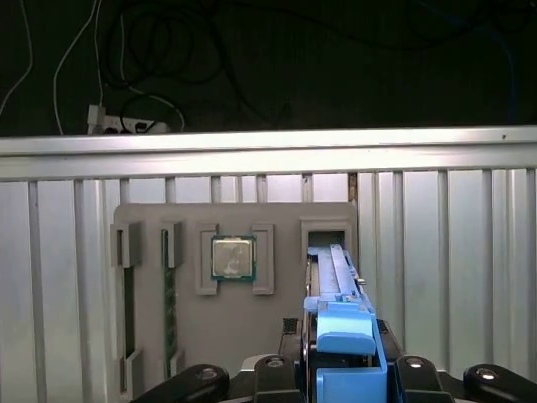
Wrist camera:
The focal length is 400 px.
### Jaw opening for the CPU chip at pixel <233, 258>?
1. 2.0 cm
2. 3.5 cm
2. 3.5 cm

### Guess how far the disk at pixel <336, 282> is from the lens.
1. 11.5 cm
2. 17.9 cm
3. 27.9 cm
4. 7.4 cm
2. 17.9 cm

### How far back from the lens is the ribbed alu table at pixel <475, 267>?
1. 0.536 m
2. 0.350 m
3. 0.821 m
2. 0.350 m

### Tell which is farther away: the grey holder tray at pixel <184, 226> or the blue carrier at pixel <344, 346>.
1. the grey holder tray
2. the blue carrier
1. the grey holder tray

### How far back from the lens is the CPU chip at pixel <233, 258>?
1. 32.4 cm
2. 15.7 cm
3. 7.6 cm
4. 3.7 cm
1. 32.4 cm

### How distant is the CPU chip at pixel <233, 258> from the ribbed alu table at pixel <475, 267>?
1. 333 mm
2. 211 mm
2. 211 mm

